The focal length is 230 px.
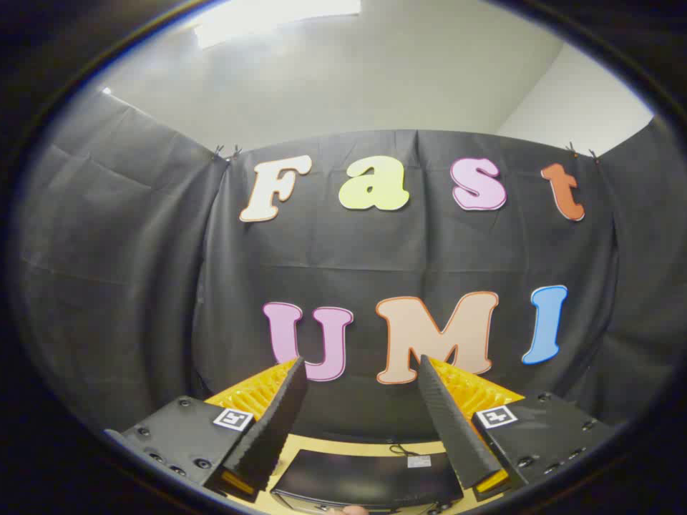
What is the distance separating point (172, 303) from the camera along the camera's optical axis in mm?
706

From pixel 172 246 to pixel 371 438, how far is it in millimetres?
1094

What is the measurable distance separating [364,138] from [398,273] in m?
0.659

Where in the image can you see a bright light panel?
(277, 18)

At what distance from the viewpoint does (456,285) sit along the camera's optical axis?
628mm

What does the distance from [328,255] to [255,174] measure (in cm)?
58.9

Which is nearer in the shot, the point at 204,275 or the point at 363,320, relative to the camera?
the point at 363,320

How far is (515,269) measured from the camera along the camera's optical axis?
0.593m

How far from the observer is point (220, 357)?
2.407 feet

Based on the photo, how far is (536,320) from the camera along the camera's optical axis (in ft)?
1.782

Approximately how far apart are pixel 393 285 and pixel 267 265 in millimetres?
434

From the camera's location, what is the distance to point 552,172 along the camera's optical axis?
606 millimetres

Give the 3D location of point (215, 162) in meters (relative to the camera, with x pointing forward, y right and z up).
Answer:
(0.965, -0.663, 0.554)

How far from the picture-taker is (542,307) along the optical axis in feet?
1.791

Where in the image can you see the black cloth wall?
(119, 286)

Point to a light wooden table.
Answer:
[327,447]

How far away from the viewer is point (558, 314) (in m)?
0.523

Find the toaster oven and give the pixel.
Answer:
(366, 481)

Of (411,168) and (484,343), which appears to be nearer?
(484,343)

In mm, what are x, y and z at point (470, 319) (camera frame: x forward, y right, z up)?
(596, 371, -209)

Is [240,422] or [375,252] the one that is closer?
[240,422]
